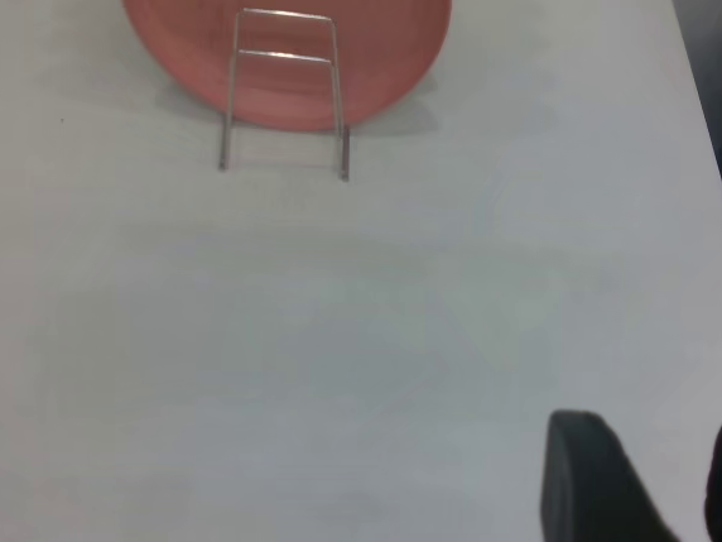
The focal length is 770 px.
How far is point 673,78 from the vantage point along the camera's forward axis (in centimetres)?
61.5

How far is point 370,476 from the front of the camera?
428mm

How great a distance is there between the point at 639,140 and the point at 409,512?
0.331 metres

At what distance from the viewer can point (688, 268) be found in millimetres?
520

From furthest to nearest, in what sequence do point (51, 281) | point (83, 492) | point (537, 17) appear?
point (537, 17), point (51, 281), point (83, 492)

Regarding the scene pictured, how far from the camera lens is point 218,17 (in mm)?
538

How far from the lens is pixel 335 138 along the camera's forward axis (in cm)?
55.4

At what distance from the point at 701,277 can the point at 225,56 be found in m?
0.356

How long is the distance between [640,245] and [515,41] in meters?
0.204

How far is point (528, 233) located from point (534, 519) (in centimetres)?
19.2

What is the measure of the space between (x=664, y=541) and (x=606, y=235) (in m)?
0.462

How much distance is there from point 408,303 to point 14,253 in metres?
0.249

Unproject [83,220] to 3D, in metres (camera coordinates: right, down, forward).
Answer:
(-0.180, -0.033, 0.499)

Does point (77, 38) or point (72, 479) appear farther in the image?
point (77, 38)

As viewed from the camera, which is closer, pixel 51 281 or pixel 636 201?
pixel 51 281

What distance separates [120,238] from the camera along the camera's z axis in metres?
0.494

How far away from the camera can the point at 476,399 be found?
0.458 meters

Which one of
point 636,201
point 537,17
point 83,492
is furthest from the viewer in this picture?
point 537,17

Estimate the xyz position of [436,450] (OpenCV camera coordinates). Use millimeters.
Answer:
(43, 103, 439)

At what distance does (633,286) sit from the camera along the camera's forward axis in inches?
20.05

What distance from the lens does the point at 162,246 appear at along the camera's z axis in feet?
1.620

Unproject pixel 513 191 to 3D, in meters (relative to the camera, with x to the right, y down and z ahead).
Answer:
(0.107, -0.056, 0.542)

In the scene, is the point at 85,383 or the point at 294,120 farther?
the point at 294,120
